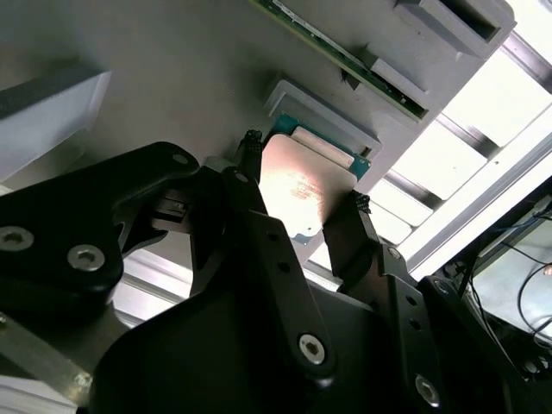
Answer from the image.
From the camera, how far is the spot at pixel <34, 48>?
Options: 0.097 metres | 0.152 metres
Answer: 0.152 metres
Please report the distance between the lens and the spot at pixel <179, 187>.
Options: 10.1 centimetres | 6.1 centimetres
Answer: 10.1 centimetres
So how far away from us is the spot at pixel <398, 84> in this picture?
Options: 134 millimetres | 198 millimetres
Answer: 134 millimetres
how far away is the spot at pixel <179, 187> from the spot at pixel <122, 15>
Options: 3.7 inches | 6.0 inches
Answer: 3.7 inches
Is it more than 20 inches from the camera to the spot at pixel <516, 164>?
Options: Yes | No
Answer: No
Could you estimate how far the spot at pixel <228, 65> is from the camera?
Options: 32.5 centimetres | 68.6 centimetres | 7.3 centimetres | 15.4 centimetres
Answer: 15.4 centimetres
